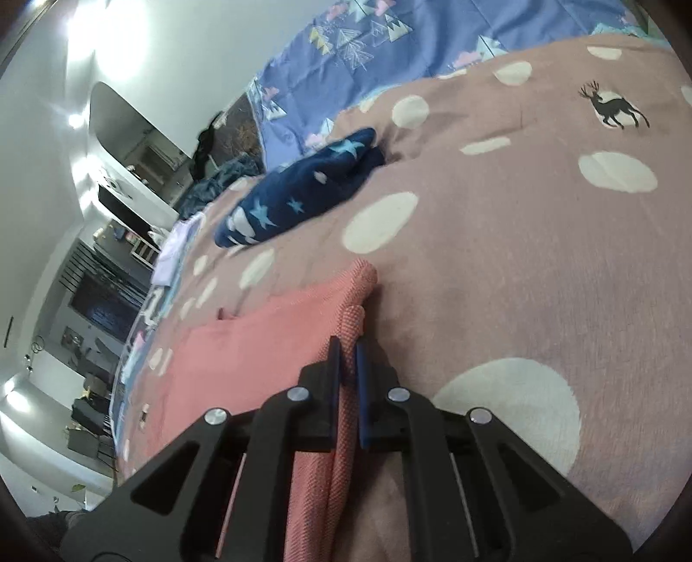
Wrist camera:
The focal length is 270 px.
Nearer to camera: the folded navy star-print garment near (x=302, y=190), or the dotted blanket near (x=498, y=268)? The dotted blanket.
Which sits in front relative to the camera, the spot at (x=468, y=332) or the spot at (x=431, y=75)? The spot at (x=468, y=332).
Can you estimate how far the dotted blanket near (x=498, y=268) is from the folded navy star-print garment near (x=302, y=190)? 27.9 centimeters.
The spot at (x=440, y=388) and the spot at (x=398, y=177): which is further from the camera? The spot at (x=398, y=177).
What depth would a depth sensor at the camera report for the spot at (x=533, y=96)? 23.1 centimeters.
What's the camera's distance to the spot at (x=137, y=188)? 223.7 centimeters.
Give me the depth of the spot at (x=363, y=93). 71.1 centimeters.
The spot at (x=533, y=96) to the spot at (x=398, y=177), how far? 24.8 centimeters.
